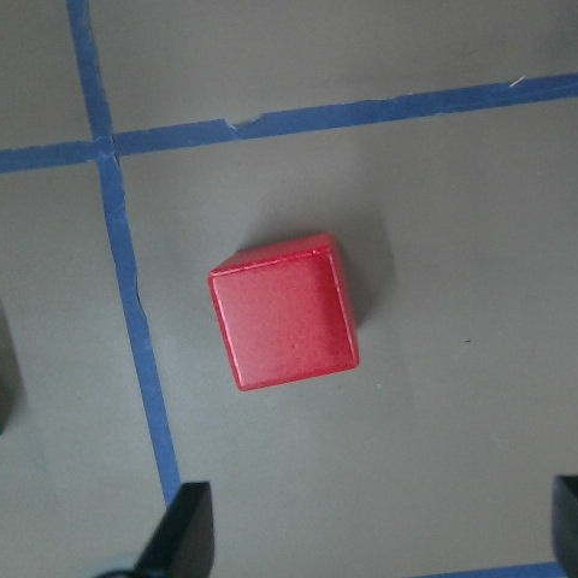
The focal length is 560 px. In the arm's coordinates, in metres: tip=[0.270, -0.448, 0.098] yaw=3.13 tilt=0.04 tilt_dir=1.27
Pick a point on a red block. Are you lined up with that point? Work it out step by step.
Red block: pixel (285, 311)
Going straight down, the gripper lands at: (364, 376)
Error right in the picture ~ -0.031 m
Error up in the picture ~ 0.044 m
Picture right, in the arm's axes = (cos(yaw), sin(yaw)) = (cos(3.13), sin(3.13)) = (-1.000, 0.012)
Picture up, in the arm's axes = (-sin(yaw), cos(yaw)) = (-0.012, -1.000)
Move = error right * picture right + error up * picture up = -0.031 * (-1.000, 0.012) + 0.044 * (-0.012, -1.000) = (0.030, -0.044) m
Goal = tip + move = (0.270, -0.448) + (0.030, -0.044) = (0.300, -0.492) m
Distance to move = sqrt(0.030**2 + (-0.044)**2) = 0.053 m
Lined up (within 0.02 m)? 0.053 >= 0.02, so no
